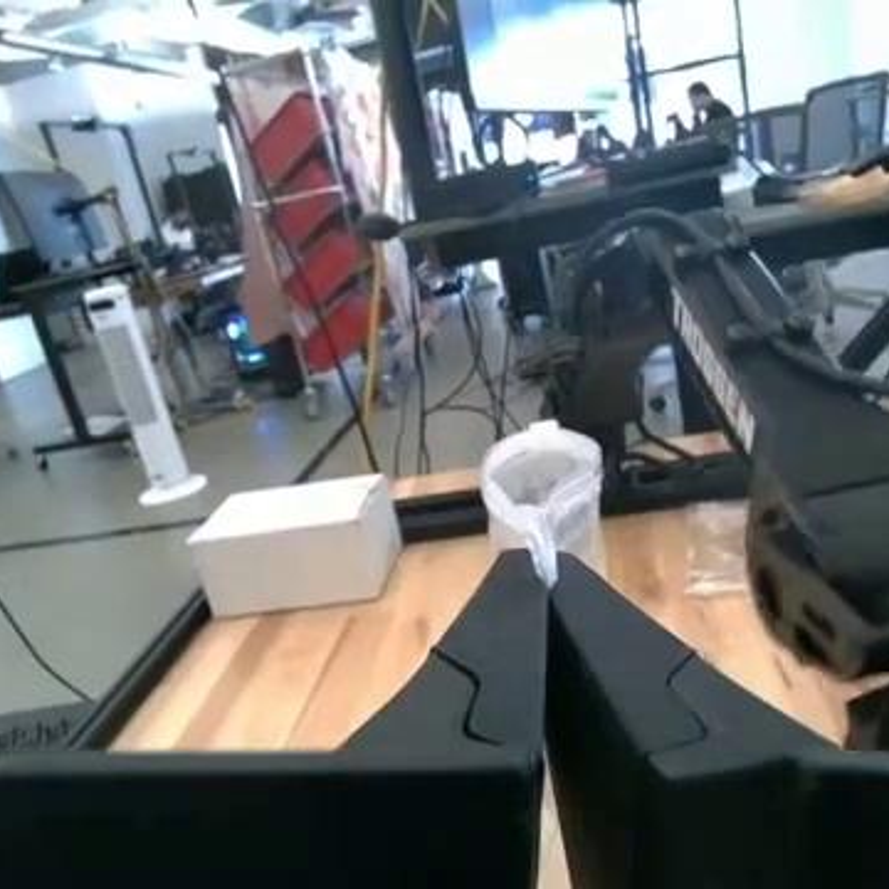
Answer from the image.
<question>real length of the white box?</question>
<answer>18.1 centimetres</answer>
<question>How much jaw opening does the white box require?</question>
<answer>10.8 centimetres</answer>
<question>Work out how far the white label at 700,346 is from the camera's viewpoint.</question>
<answer>32.9 centimetres</answer>
